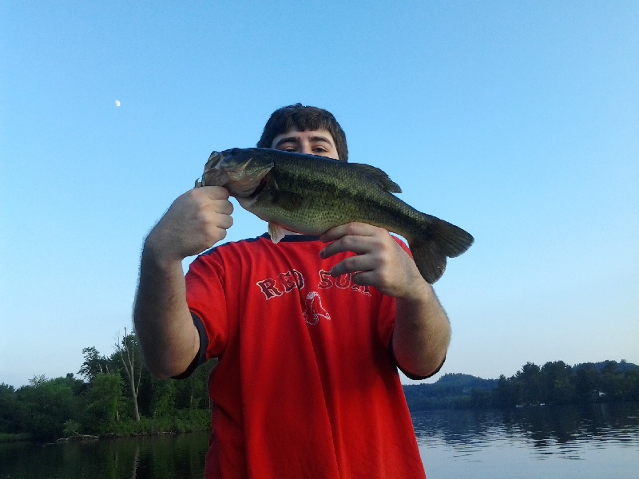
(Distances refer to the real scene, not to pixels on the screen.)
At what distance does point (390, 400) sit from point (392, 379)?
0.13 meters

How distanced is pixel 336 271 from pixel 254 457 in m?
1.17

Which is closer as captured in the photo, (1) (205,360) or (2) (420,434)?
(1) (205,360)

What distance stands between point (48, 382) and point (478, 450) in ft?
203

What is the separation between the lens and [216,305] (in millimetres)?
3154

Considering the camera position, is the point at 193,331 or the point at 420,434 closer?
the point at 193,331

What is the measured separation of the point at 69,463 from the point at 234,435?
1768 inches

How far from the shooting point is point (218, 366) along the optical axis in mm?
3203

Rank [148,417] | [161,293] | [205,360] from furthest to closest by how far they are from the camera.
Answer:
[148,417]
[205,360]
[161,293]

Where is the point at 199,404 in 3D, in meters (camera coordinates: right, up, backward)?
(-18.27, -25.07, -74.75)

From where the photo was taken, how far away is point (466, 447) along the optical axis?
5391 centimetres

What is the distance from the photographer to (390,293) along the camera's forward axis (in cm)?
261

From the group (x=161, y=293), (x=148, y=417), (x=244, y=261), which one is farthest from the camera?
(x=148, y=417)

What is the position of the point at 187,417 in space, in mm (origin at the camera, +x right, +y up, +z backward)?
(-18460, -24929, -68688)

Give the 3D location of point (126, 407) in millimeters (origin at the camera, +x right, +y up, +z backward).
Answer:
(-26422, -23031, -67375)

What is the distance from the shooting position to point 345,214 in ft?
9.26

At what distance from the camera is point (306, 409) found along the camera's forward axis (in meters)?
2.88

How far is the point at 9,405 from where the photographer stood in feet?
233

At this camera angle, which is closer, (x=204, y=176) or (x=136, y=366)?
(x=204, y=176)

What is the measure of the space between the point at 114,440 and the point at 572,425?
207 ft

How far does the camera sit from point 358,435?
9.61 feet

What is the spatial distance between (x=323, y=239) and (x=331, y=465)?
4.08 feet

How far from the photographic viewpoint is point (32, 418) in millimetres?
67125
